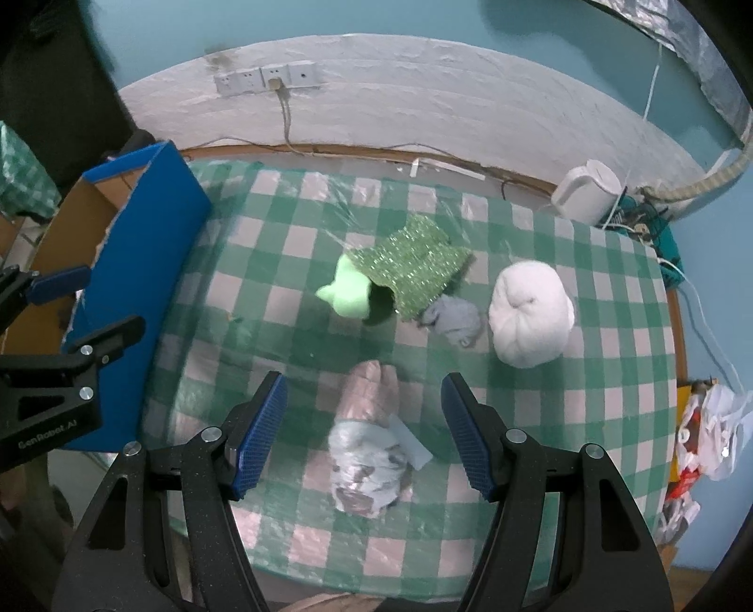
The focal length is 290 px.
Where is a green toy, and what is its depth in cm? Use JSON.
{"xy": [348, 292], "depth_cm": 22.2}
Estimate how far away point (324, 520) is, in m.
0.186
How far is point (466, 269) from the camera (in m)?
0.276
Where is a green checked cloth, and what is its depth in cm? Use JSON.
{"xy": [244, 315], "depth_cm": 25.0}
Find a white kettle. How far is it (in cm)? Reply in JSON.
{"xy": [587, 194], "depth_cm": 52.7}
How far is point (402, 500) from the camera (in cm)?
19.7
